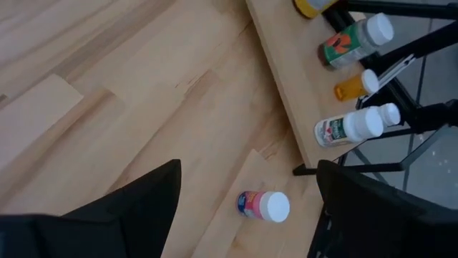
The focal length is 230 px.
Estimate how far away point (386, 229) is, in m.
0.066
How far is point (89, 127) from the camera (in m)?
0.277
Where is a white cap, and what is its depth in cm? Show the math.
Pixel: (381, 31)
Endpoints: (373, 16), (386, 42)
Size in the image = sqrt((386 - 373)**2 + (42 - 16)**2) = 29 px
True size ~ 4.7 cm
Depth = focal length * true size / size in the image = 230 * 4.7 / 29 = 37.3 cm
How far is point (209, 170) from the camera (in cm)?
34.7
